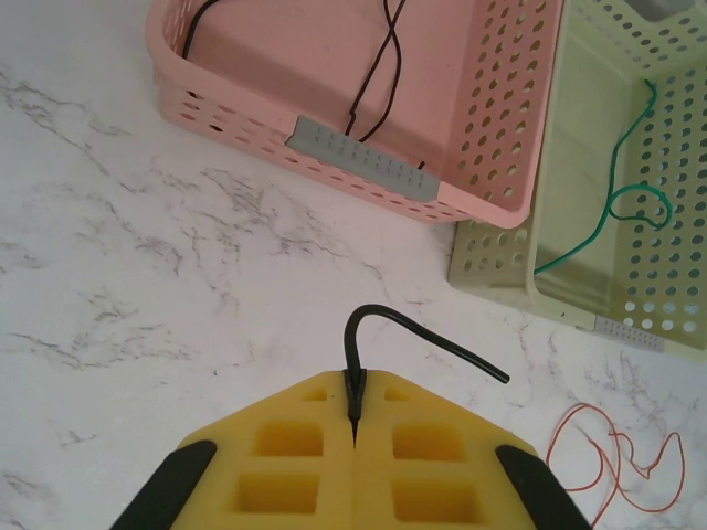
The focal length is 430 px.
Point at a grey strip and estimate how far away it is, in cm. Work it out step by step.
Pixel: (313, 138)
Edges: (359, 174), (371, 148)
Apparent size = √((371 − 359)² + (174 − 148)²) = 29 px
Actual size ≈ 1.3 cm
Depth = focal length × actual size / apparent size = 430 × 1.3 / 29 = 19.3 cm
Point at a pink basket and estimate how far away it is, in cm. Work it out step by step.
Pixel: (271, 63)
Edges: (161, 113), (545, 113)
Apparent size = 545 − 161 = 384 px
Actual size ≈ 21.9 cm
Depth = focal length × actual size / apparent size = 430 × 21.9 / 384 = 24.5 cm
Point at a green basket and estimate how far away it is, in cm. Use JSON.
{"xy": [634, 287], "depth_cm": 39.1}
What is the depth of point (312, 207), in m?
0.277
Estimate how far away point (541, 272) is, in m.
0.365
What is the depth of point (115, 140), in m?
0.228
